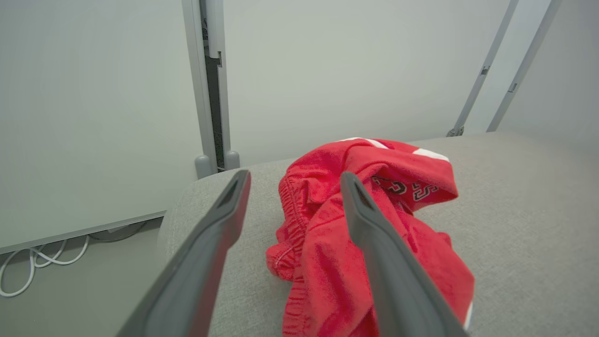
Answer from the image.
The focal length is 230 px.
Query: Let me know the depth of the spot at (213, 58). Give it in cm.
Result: The spot at (213, 58) is at a depth of 50.1cm.
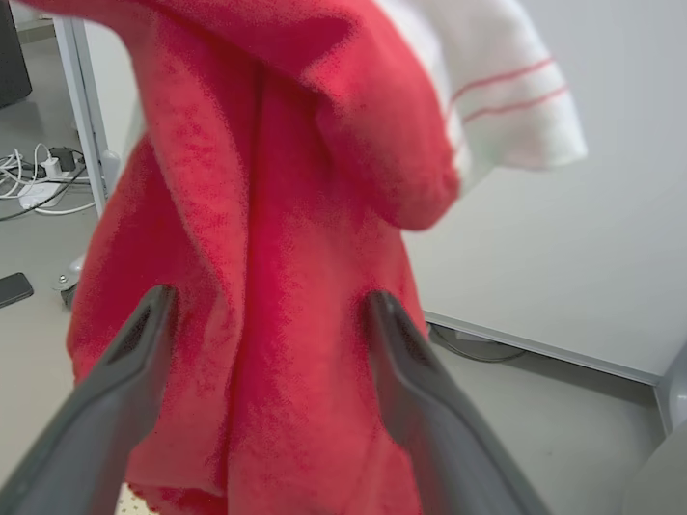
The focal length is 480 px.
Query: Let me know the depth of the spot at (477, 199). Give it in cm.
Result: The spot at (477, 199) is at a depth of 64.8cm.
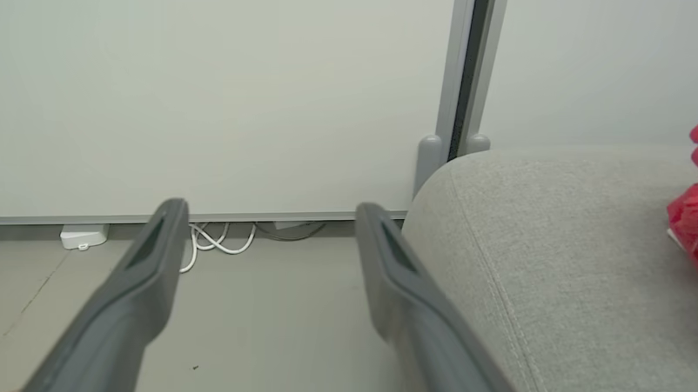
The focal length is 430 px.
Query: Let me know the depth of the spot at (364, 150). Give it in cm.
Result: The spot at (364, 150) is at a depth of 77.4cm.
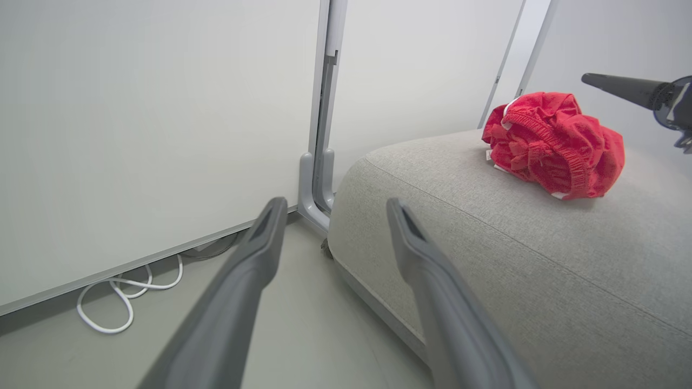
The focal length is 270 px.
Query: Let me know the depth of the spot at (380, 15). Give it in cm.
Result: The spot at (380, 15) is at a depth of 67.1cm.
